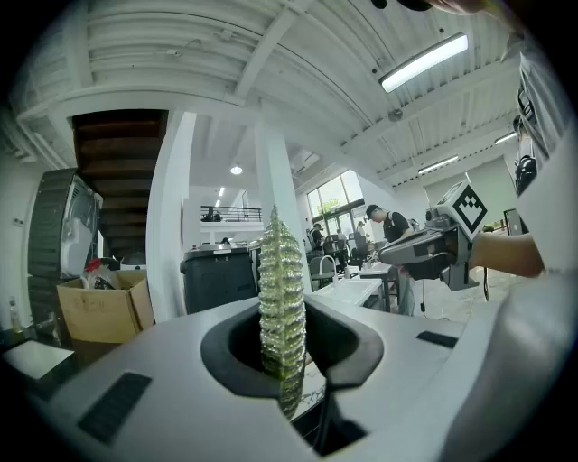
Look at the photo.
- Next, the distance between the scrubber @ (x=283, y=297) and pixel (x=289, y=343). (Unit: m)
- 0.03m.
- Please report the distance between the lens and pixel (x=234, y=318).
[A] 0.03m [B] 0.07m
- [B] 0.07m
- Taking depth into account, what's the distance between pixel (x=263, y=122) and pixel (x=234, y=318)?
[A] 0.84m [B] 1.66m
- [B] 1.66m
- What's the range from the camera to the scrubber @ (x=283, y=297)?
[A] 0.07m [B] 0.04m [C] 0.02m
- [A] 0.07m
